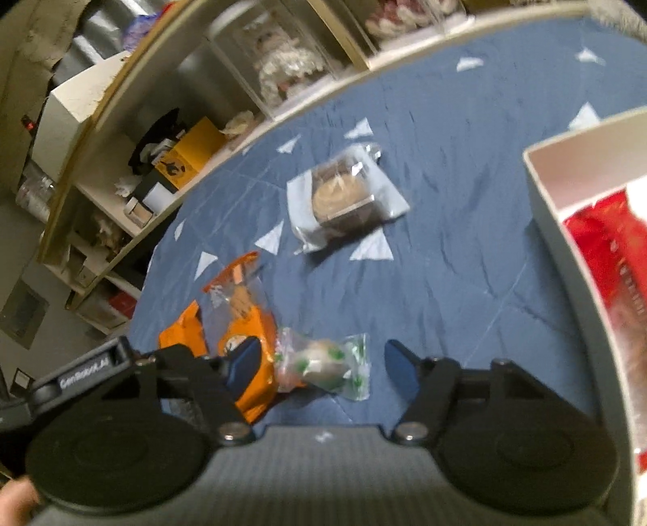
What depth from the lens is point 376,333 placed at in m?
0.179

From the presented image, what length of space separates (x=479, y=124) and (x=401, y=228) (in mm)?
125

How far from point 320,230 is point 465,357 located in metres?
0.133

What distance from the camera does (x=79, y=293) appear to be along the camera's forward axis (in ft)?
3.401

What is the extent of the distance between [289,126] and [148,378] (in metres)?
0.423

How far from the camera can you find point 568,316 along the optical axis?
11.6 cm

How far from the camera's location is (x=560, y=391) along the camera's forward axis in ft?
0.335

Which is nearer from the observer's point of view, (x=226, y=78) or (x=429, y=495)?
(x=429, y=495)

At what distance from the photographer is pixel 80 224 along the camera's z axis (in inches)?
36.09

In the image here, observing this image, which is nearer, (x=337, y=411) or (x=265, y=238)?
(x=337, y=411)

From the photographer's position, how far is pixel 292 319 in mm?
219

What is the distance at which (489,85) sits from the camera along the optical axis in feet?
0.736

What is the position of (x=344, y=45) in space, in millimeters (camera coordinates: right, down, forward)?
(33, -342, 353)

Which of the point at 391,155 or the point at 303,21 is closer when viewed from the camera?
the point at 391,155

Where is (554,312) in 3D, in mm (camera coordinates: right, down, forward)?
(122, 20, 123)

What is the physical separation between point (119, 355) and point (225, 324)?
0.303ft

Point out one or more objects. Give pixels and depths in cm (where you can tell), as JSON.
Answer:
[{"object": "white box", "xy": [542, 194], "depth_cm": 10.7}, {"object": "red packet", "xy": [607, 243]}, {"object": "clear-wrapped brown cake", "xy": [348, 198]}]

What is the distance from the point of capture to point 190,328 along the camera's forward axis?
25.3 cm
